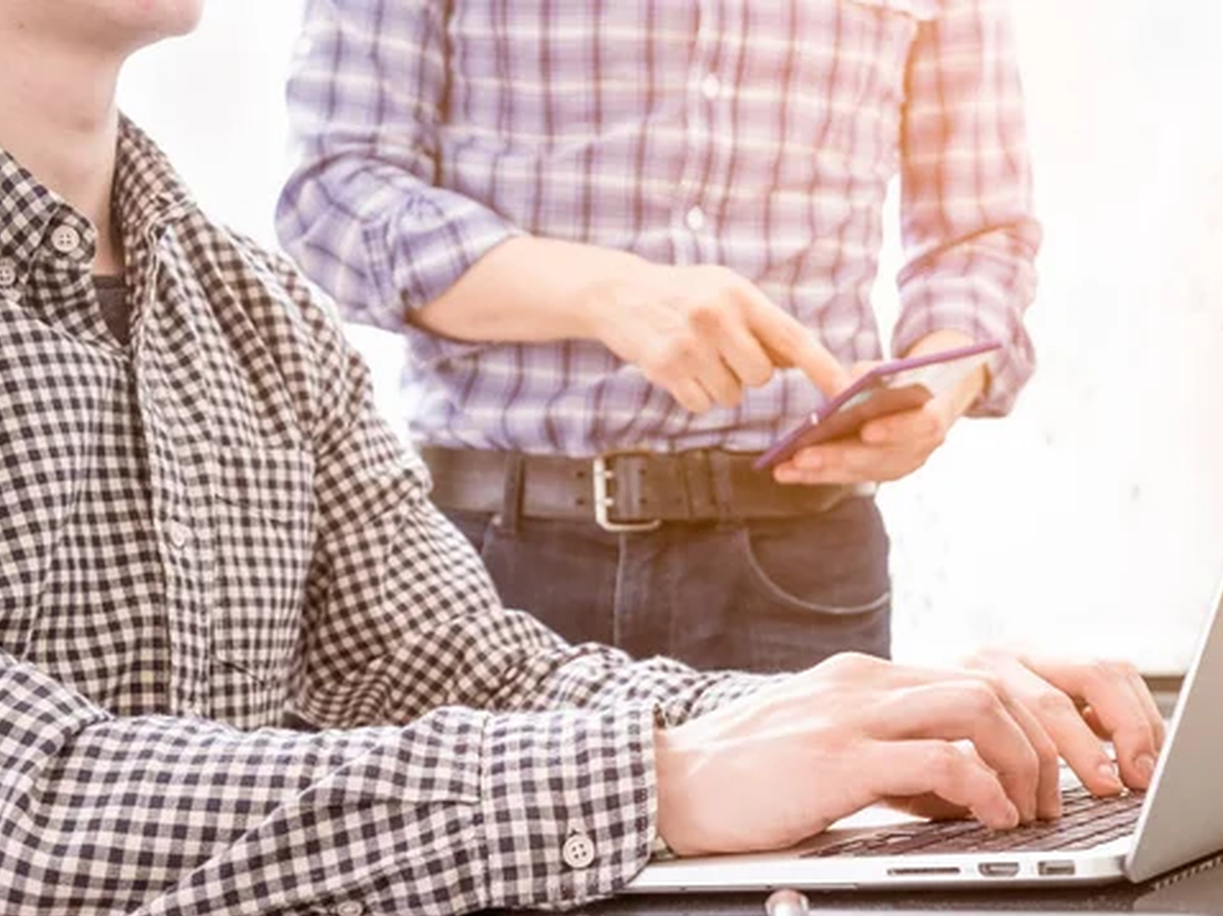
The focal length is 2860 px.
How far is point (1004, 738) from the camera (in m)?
1.22
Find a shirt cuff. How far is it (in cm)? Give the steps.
Pixel: (566, 804)
Opposite edges: (523, 904), (610, 710)
Span in pixels = sqrt((610 - 523)**2 + (904 - 710)**2) = 213 px
Physical span ~ 9.1 cm
Distance from the camera = focal length * physical span / span in pixels = 2860 * 9.1 / 213 = 122.2 cm
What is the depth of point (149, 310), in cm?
153.5
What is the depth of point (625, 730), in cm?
125.3
